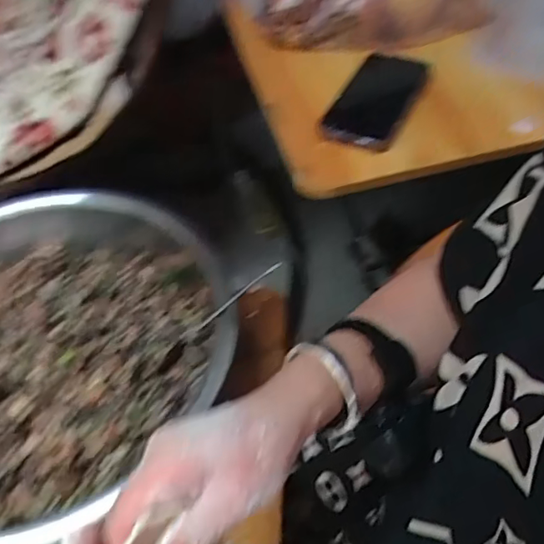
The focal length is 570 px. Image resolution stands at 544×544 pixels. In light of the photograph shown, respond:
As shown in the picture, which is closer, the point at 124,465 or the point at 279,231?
the point at 124,465

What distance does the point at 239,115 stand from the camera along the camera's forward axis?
1406 millimetres

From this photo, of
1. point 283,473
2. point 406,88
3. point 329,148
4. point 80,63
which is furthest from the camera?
point 80,63

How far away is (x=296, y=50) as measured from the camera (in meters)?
0.701

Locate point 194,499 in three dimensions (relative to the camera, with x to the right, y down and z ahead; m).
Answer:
(-0.042, 0.124, 0.311)

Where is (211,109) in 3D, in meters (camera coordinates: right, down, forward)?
(-0.140, -0.376, 1.327)

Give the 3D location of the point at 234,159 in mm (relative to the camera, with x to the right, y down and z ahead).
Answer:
(-99, -299, 1526)

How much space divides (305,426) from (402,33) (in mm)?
517

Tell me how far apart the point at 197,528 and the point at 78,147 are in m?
0.593

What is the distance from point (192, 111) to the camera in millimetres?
1300

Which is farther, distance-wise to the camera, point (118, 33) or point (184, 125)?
point (184, 125)

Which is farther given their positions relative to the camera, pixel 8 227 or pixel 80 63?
pixel 80 63

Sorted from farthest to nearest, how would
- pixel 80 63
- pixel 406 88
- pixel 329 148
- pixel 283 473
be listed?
pixel 80 63 → pixel 406 88 → pixel 329 148 → pixel 283 473

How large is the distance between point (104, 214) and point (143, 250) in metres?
0.064

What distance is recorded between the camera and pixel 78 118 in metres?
0.747

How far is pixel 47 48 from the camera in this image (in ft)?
2.498

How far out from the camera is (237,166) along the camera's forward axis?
155.4 centimetres

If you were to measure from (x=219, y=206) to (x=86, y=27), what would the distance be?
26.00 inches

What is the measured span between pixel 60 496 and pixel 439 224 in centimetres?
87.1

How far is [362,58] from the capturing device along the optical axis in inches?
26.80

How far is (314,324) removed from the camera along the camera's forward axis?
1.209 metres

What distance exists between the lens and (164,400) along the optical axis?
1.736ft

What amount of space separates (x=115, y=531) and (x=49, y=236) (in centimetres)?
46.7
